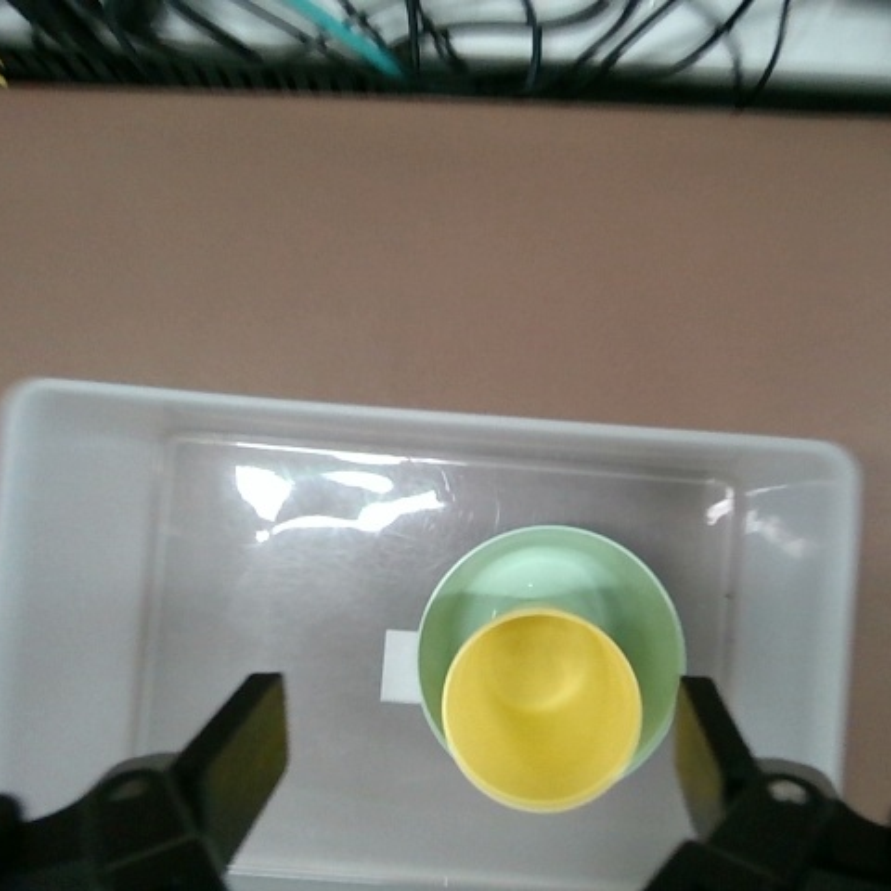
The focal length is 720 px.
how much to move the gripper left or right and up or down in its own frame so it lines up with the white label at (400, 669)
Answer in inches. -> Go 2.1 inches left and 2.5 inches down.
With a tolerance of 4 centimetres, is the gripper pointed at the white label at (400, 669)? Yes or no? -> no
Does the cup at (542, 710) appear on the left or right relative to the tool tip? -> For the cup at (542, 710), it's right.
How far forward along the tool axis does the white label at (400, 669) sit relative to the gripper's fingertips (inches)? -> 7.6 inches or so.
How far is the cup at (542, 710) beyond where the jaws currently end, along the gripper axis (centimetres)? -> 17.4 centimetres or so.
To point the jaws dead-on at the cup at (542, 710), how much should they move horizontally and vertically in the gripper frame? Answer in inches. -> Move 0.7 inches right and 3.0 inches down.
